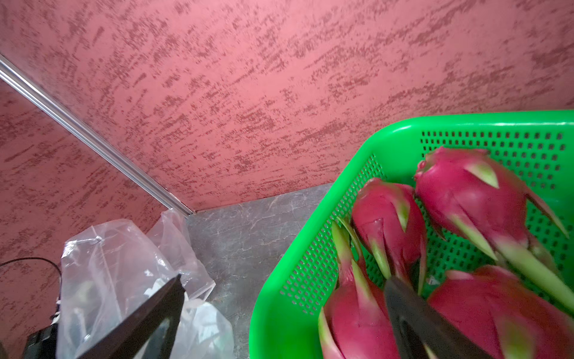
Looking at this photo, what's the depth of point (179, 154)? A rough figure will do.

~23 in

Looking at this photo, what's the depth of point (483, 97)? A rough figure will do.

~11 in

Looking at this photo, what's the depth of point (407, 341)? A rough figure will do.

~3 in

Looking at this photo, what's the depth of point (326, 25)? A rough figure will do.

~11 in

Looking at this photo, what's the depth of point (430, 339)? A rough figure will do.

~3 in

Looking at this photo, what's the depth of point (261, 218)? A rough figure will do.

~21 in

